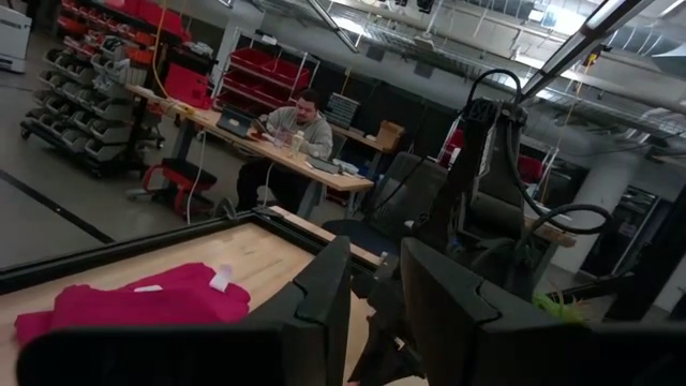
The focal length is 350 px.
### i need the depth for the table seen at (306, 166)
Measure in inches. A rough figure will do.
91 inches.

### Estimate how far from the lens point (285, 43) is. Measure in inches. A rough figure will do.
203 inches.

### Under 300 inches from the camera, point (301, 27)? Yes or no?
Yes.

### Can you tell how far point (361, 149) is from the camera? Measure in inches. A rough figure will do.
189 inches.

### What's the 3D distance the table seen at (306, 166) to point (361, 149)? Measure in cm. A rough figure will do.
259 centimeters.

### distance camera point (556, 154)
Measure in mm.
4564 millimeters.

